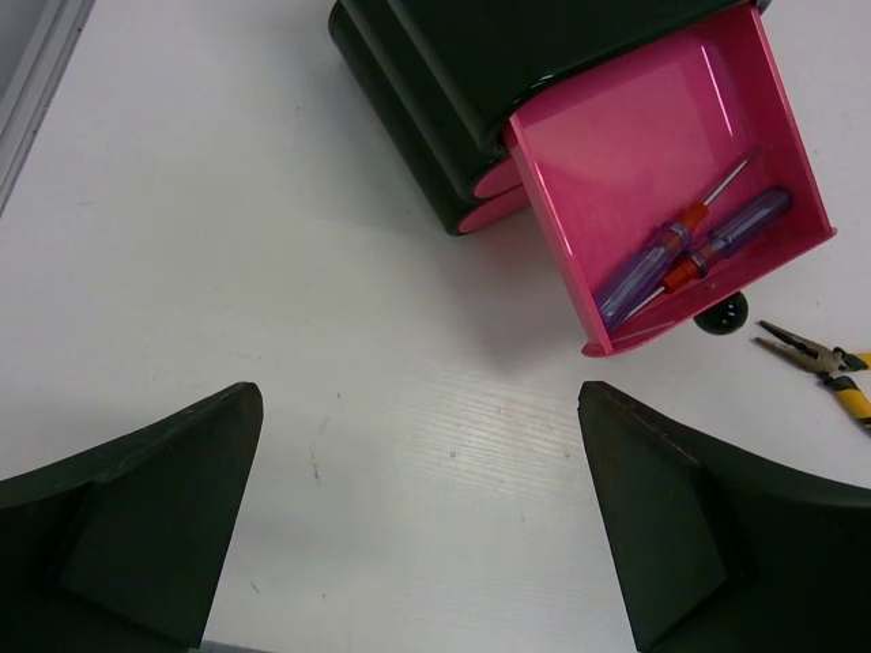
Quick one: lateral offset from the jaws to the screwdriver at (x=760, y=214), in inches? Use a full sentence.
For the fingers to line up with the screwdriver at (x=760, y=214), the hand should shift 8.0 inches right.

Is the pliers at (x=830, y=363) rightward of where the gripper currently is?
Yes.

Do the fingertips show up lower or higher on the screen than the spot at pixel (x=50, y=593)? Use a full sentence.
In the image, the fingertips appear higher than the spot at pixel (x=50, y=593).

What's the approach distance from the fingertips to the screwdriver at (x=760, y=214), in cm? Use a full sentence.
For the fingertips to be even with the screwdriver at (x=760, y=214), the arm must advance 17.9 centimetres.

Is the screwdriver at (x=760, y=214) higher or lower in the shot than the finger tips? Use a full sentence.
The screwdriver at (x=760, y=214) is higher in the shot.

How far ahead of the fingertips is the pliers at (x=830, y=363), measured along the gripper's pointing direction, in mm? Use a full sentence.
Along the tool axis, the pliers at (x=830, y=363) sits beyond the tool tip by 171 millimetres.

